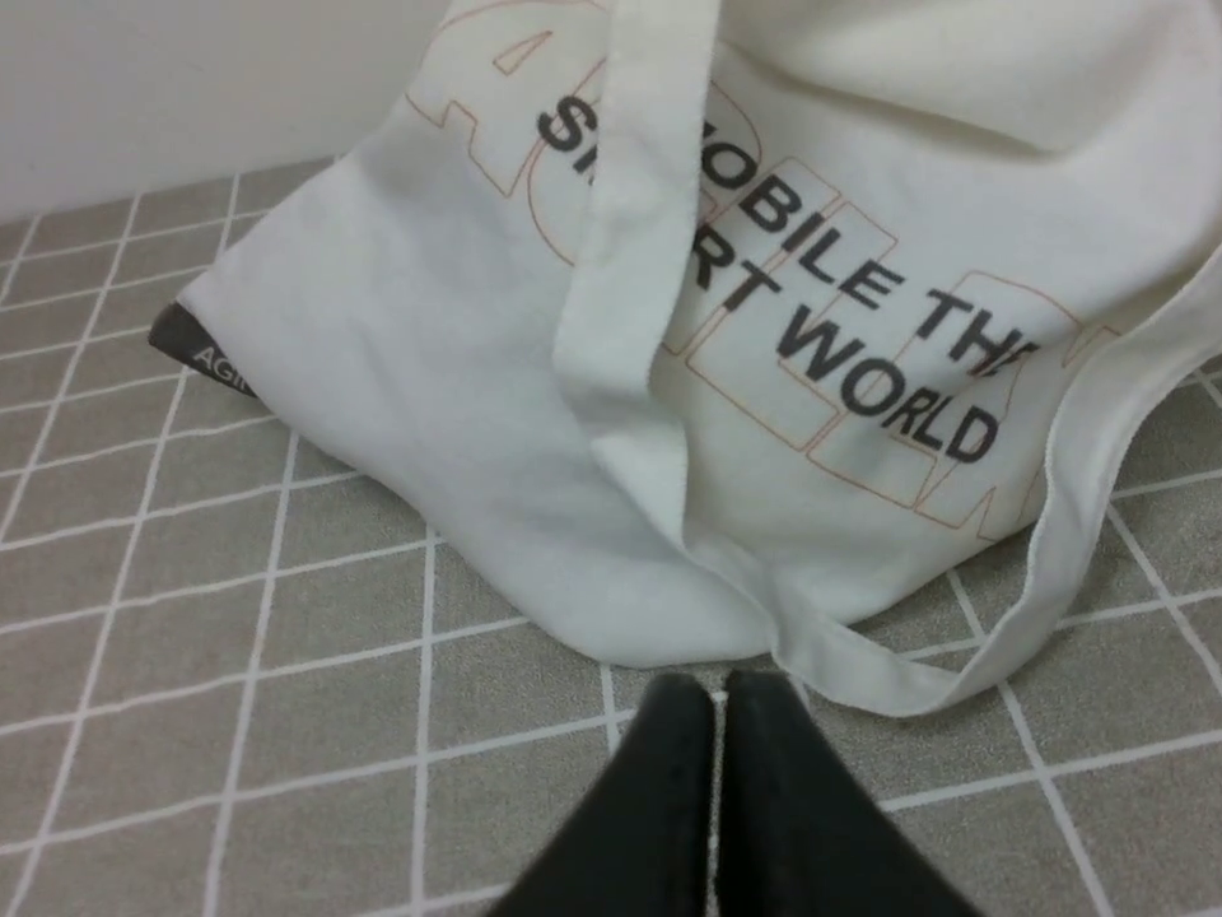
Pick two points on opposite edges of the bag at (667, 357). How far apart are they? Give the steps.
Actual size ≈ 26.6 cm
Opposite edges: (229, 357), (1209, 357)
Apparent size = 1209 - 229 = 980 px
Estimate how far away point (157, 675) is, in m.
0.316
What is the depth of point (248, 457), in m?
0.386
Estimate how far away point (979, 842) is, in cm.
24.7
